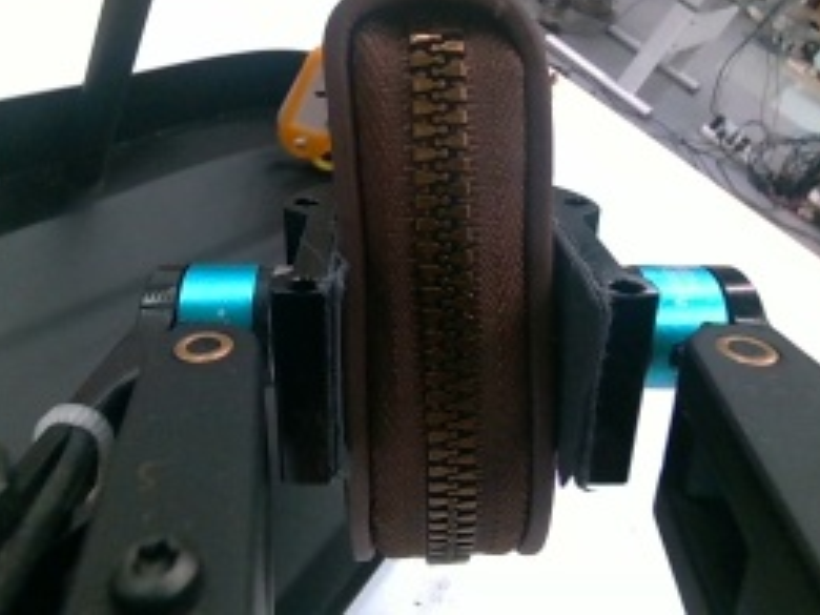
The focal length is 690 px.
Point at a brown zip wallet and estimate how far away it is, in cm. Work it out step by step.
Position in the image: (439, 285)
Opposite edges: (347, 270), (552, 264)
Span in the image = √((552 − 347)² + (270 − 264)²) = 205 px
Actual span ≈ 2.7 cm
Depth = focal length × actual span ÷ span in the image = 690 × 2.7 ÷ 205 = 9.1 cm
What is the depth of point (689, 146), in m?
2.448
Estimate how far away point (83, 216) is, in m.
0.208
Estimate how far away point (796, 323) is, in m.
0.369
